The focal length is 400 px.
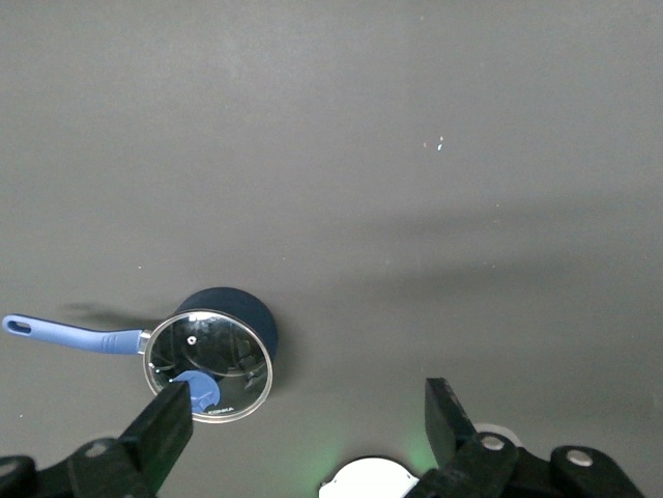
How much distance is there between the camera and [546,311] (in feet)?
1.888

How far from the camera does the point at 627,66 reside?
46.8 cm

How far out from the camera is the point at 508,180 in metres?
0.516

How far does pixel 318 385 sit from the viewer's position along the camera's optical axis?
24.84 inches

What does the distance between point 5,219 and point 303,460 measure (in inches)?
23.02

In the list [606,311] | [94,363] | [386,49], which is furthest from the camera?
[94,363]

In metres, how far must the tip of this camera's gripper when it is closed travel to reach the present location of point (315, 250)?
0.399

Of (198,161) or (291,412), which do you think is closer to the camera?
(198,161)

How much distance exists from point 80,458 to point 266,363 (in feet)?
1.463

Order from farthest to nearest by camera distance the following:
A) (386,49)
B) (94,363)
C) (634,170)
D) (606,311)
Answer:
(94,363) → (606,311) → (634,170) → (386,49)

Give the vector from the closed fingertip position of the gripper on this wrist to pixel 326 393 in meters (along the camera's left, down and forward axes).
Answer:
(0.002, 0.160, 0.471)

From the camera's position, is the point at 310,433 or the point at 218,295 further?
the point at 310,433

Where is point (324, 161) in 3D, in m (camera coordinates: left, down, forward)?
(0.013, -0.118, 0.517)

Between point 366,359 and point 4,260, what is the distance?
0.551 meters

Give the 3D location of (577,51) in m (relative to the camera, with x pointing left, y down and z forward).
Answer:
(-0.283, -0.236, 0.465)

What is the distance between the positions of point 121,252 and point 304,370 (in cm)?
31.9

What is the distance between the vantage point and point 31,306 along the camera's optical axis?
1.978 ft

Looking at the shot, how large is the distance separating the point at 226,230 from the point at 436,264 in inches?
11.58

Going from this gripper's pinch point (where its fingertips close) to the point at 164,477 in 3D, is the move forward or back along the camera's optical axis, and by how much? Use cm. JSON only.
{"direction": "back", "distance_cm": 3.7}

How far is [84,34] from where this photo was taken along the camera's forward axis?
47.8cm

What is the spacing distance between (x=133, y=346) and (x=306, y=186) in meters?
0.319

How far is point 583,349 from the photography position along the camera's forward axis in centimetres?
59.3

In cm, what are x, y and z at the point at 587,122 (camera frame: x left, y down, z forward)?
(-31.2, -16.0, 49.0)

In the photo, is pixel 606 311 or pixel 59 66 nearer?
pixel 59 66

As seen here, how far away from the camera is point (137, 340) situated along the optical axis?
542 mm

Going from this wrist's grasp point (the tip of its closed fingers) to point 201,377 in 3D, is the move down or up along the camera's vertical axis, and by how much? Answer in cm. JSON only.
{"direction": "down", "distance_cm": 9.3}

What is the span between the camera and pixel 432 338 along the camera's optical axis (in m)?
0.596
